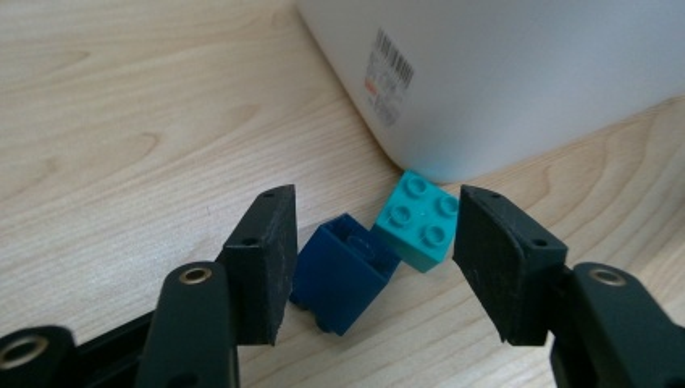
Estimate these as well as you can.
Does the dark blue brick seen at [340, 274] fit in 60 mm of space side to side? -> yes
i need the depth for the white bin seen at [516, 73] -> roughly 100 mm
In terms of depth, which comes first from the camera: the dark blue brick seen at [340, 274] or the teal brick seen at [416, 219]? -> the dark blue brick
